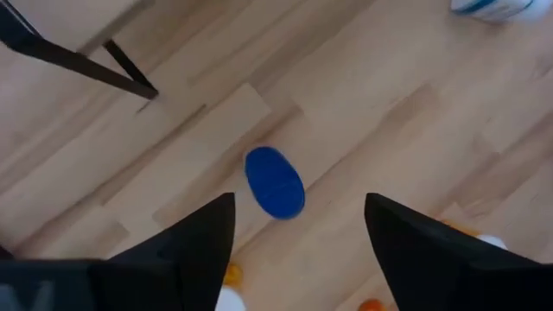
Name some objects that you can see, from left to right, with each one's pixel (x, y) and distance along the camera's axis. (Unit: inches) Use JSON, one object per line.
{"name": "black metal leg furniture", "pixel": [16, 32], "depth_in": 4.6}
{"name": "orange round object", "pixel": [233, 276], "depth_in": 12.3}
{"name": "blue oval object", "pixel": [274, 183], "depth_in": 8.8}

